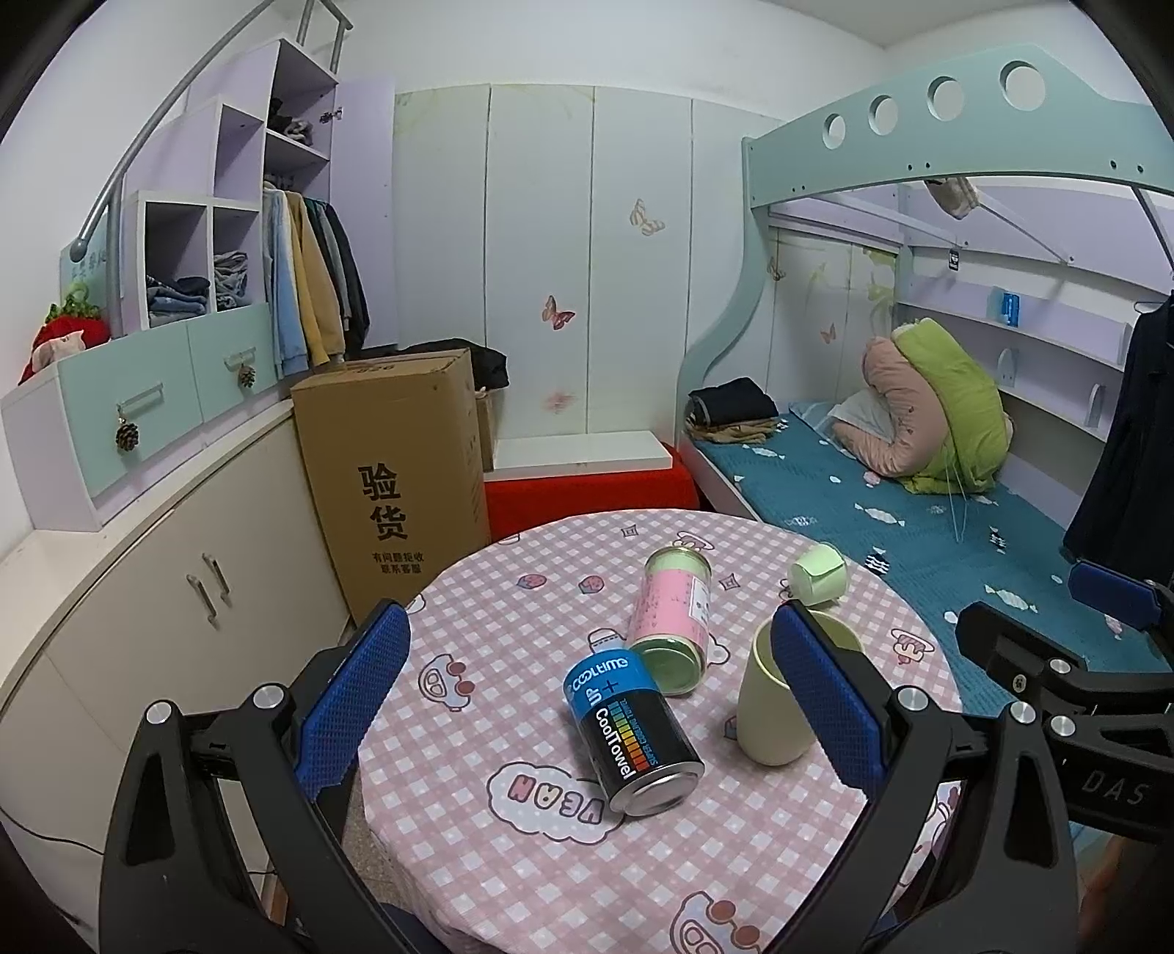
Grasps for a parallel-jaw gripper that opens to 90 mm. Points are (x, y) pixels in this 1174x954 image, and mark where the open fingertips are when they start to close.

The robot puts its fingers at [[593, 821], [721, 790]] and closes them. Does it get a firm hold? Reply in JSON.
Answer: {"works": false, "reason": "slips"}

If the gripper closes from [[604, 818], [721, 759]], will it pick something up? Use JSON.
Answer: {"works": false, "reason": "slips"}

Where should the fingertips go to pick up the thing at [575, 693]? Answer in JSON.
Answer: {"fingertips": [[570, 751], [679, 713]]}

